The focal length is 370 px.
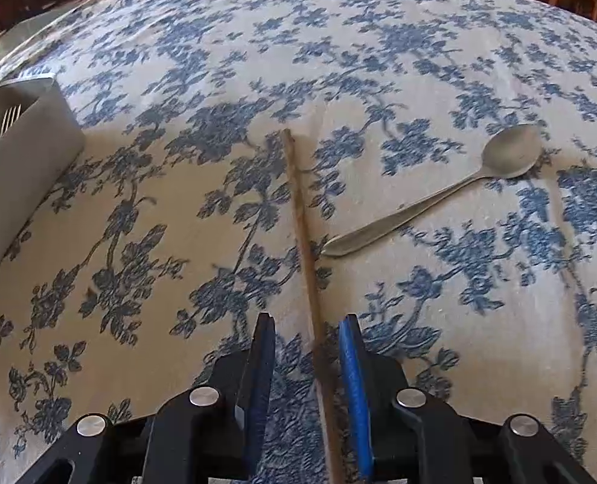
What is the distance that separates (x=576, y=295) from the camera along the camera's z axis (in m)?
0.132

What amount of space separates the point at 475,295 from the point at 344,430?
7.5cm

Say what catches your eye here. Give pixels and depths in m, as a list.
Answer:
- brown chopstick (303, 238): 0.163 m
- metal spoon (435, 196): 0.172 m

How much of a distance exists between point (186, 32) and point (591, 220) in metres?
0.391

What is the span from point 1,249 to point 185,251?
0.415ft

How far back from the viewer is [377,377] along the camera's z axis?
87 mm

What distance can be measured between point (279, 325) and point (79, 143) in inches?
7.61

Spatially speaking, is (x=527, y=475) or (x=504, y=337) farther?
(x=504, y=337)

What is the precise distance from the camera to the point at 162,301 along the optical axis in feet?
0.490

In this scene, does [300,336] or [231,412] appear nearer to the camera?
[231,412]

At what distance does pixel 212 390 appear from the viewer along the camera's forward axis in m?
0.077

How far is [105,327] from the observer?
0.143 m

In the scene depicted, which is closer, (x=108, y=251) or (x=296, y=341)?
(x=296, y=341)

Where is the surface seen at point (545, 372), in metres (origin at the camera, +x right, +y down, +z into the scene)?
(0.096, 0.051, 0.115)

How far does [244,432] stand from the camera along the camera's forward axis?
69 mm

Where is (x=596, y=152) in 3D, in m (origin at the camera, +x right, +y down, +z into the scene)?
(0.200, -0.059, 0.185)

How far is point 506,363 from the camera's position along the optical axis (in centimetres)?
12.0

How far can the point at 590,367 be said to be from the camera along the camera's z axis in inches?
4.39
